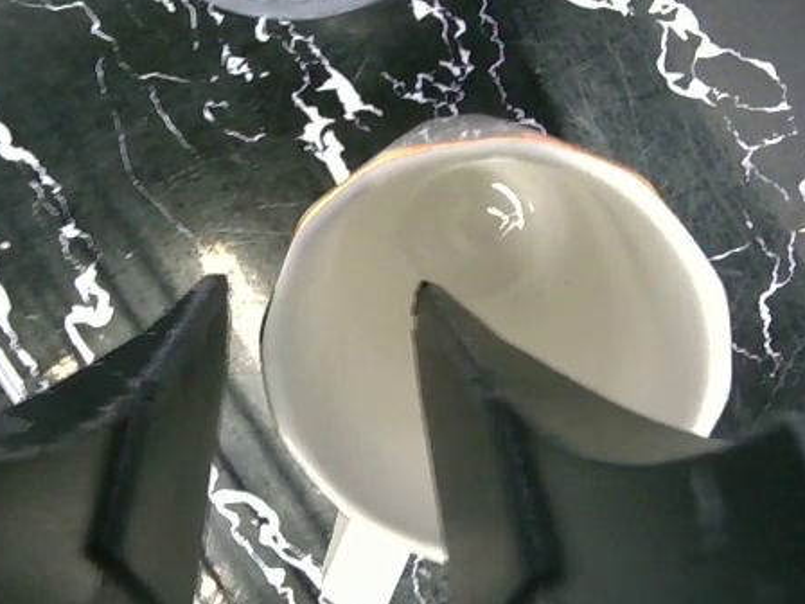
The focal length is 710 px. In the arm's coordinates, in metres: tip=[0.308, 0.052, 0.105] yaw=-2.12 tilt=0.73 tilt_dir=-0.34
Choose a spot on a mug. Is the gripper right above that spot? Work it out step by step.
Mug: at (548, 238)
Where the gripper would land: (318, 300)
Error right in the picture ≈ 0.055 m
Error up in the picture ≈ 0.000 m
Picture right, in the arm's axes = (cos(yaw), sin(yaw)) = (cos(-2.12), sin(-2.12)) = (-0.522, -0.853)
Picture up, in the arm's axes = (-sin(yaw), cos(yaw)) = (0.853, -0.522)
Move = error right * picture right + error up * picture up = 0.055 * (-0.522, -0.853) + 0.000 * (0.853, -0.522) = (-0.029, -0.047) m
Goal = tip + move = (0.308, 0.052) + (-0.029, -0.047) = (0.279, 0.005) m
Distance to move = sqrt((-0.029)^2 + (-0.047)^2) = 0.055 m
Lined up (within 0.02 m)? 0.055 >= 0.02, so no
